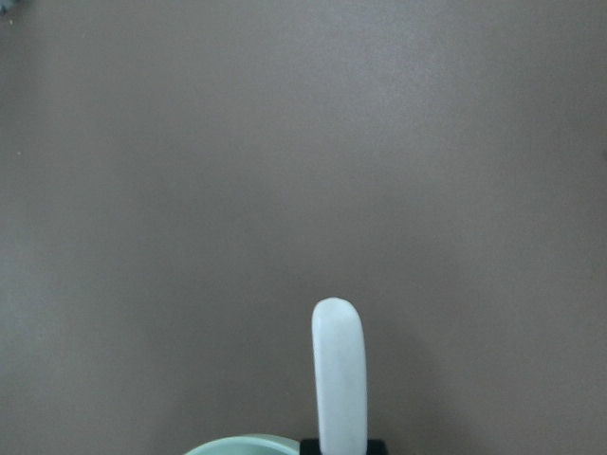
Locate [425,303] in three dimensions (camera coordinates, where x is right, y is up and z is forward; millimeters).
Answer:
(70, -45, 256)

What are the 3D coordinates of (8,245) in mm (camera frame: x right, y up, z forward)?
(-246, -16, 363)

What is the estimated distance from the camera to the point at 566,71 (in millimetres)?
253

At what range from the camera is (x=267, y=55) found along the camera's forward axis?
31.6 centimetres

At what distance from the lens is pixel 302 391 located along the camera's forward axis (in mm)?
269

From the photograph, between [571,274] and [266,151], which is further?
[266,151]

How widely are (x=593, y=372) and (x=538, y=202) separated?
0.305ft

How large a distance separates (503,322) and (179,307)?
0.206 m

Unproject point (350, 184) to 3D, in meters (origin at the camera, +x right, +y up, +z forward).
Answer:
(0.029, 0.027, 0.282)

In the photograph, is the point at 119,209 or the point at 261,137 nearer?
the point at 261,137

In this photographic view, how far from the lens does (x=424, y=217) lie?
0.264 m

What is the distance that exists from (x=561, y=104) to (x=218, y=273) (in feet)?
0.773

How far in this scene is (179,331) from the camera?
302mm

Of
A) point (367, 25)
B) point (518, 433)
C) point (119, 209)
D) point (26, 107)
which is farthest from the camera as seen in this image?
point (26, 107)

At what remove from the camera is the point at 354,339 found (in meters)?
0.140

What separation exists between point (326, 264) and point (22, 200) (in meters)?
0.269

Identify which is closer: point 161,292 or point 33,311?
point 161,292

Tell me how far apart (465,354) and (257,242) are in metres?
0.145

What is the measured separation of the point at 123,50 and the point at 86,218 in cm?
14.1

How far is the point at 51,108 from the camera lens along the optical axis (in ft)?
1.224

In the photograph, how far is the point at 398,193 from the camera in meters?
0.271

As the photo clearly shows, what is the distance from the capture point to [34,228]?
1.172ft

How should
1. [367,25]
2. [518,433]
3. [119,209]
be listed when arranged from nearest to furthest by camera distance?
[518,433], [367,25], [119,209]
